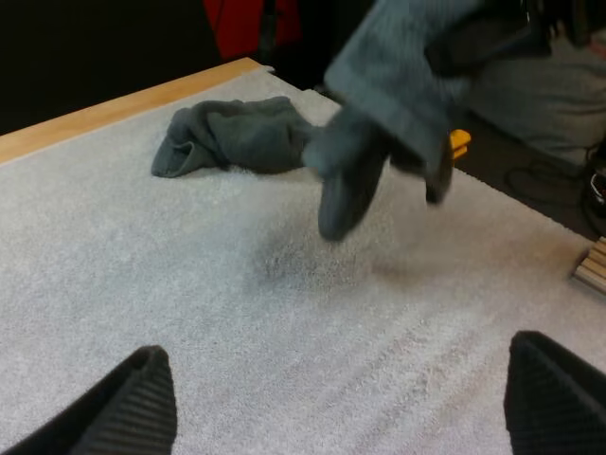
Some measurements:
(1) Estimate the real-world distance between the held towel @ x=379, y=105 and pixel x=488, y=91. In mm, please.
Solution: Roughly 1024 millimetres in a straight line.
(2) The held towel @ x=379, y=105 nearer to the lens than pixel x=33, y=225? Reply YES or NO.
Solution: YES
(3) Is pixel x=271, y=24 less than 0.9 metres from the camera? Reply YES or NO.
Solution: NO
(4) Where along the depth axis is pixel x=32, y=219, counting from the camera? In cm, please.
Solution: Looks like 55 centimetres.
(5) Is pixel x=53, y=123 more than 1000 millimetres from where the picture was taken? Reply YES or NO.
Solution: NO
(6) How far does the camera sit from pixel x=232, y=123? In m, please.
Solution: I'd estimate 0.65 metres.
